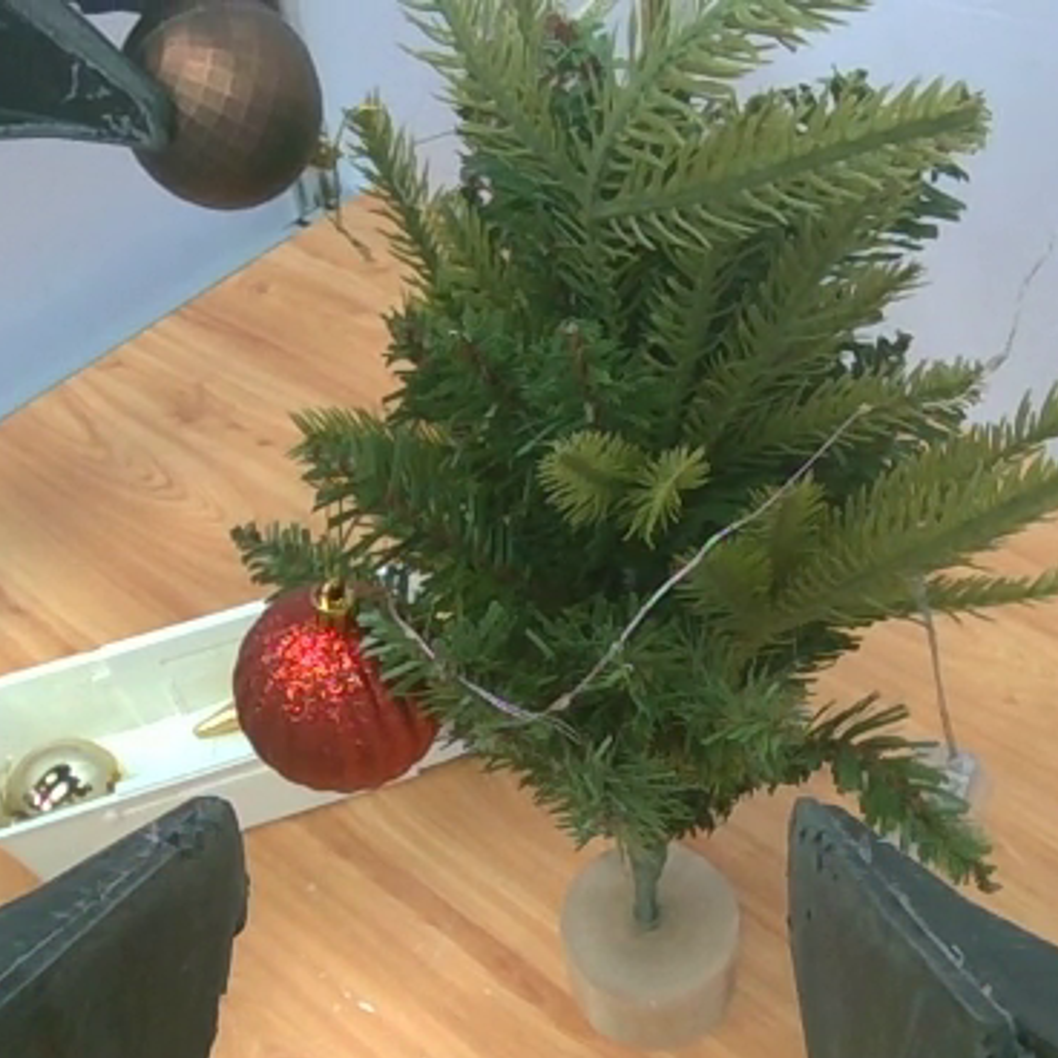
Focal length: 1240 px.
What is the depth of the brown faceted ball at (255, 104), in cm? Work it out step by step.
Physical size ~ 3.5 cm
Endpoints: (173, 104), (323, 104)
Apparent size = 323 - 173 = 150 px
Depth = focal length * physical size / apparent size = 1240 * 3.5 / 150 = 28.9 cm
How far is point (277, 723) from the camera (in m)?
0.317
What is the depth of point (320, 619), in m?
0.310
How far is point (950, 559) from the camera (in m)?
0.269
